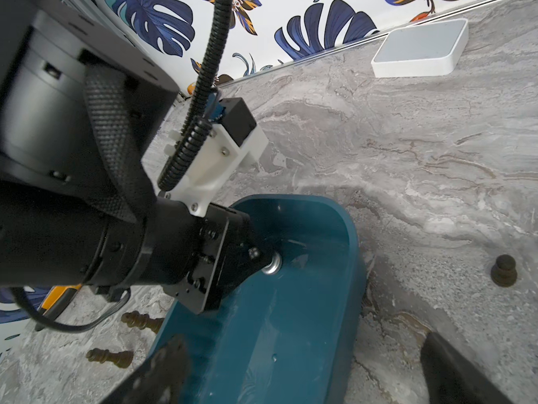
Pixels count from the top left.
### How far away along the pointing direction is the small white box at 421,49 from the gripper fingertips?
0.321 m

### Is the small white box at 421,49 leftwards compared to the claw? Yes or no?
No

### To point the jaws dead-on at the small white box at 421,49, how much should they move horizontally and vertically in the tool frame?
Right 0.143 m, then up 0.090 m

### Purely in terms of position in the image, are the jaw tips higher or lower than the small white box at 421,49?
Lower

